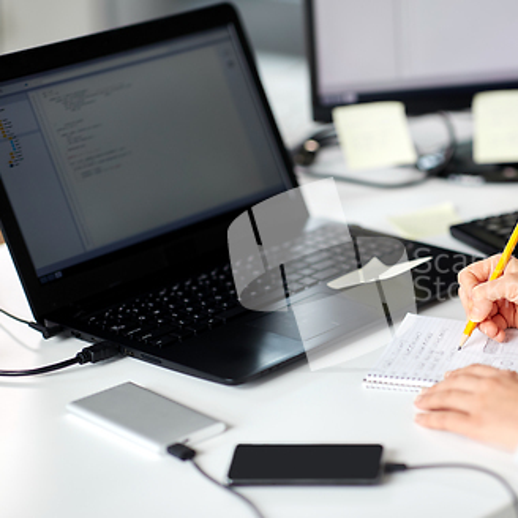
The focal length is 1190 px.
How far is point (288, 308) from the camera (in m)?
1.166
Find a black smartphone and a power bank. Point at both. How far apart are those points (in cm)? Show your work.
Black smartphone: pixel (305, 465), depth ≈ 92.9 cm
Power bank: pixel (146, 417), depth ≈ 100.0 cm
Gap across the image ≈ 14.2 cm
Depth gap = 100.0 - 92.9 = 7.1 cm
Total distance = √(gap across the image² + depth gap²) = √(14.2² + 7.1²) = 15.9 cm
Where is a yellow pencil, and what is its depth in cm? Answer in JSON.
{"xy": [509, 248], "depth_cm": 112.0}
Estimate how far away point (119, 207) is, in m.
1.242
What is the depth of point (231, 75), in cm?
136.2
